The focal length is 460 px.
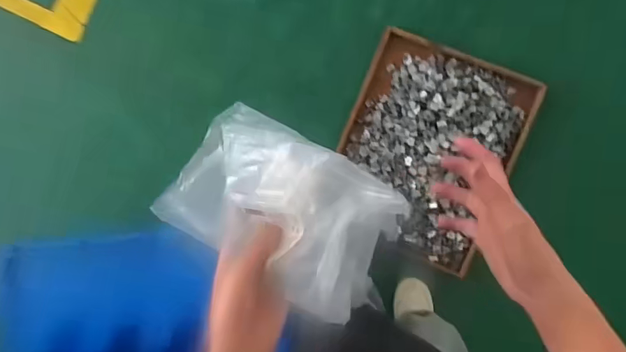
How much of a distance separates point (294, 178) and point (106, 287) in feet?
2.909

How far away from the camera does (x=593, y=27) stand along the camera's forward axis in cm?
113.3

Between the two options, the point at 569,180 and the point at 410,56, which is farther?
the point at 569,180

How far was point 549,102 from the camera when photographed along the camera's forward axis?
1.257 metres

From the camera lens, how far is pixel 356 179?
317mm

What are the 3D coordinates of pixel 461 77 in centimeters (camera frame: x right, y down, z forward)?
(34.0, -22.5, 104.2)

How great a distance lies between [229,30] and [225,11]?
0.050 m

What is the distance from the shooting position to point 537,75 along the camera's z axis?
126.6 cm

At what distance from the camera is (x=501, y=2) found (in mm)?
1284

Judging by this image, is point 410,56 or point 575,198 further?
point 575,198

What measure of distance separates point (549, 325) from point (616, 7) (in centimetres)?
106.5

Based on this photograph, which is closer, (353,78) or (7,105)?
(353,78)

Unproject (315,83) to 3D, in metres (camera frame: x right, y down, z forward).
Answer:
(0.006, -0.248, 1.222)

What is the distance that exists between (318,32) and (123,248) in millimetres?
724

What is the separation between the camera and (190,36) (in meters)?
1.295

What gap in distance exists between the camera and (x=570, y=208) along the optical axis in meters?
1.218

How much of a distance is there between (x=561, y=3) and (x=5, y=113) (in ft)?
6.270

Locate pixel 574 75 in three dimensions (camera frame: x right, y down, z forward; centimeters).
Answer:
(68.1, -26.1, 118.8)

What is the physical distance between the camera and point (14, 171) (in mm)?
1850

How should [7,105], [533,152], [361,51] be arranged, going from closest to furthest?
[361,51] < [533,152] < [7,105]

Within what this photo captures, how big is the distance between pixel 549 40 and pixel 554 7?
84mm

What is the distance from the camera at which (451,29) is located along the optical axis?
1106 mm

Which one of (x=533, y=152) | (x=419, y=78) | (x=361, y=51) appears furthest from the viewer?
(x=533, y=152)
